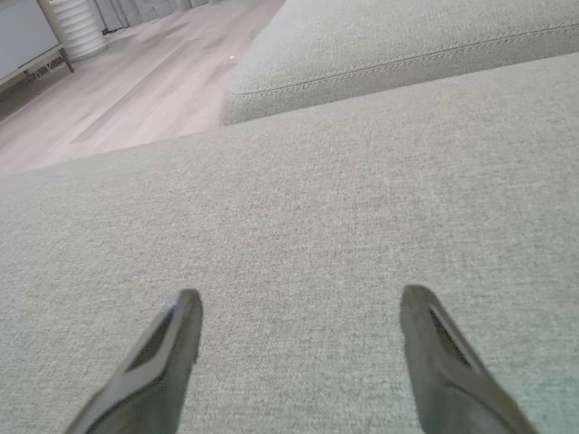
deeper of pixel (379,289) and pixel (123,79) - Pixel (123,79).
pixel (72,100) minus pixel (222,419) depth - 226.5 cm.
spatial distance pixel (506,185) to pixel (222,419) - 14.2 cm.
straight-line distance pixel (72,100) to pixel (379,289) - 254.8 cm.
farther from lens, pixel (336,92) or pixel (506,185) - Pixel (336,92).
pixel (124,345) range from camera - 18.6 cm.
